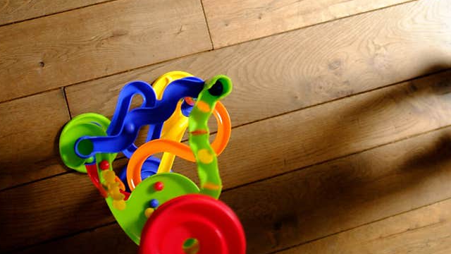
1. So how far away from us is the red toy wheel located at <192, 236> in this picture in metres?
approximately 1.36m
2. camera to the colorful plastic toy located at <149, 177> distance pls
Answer in metres.
approximately 1.41m
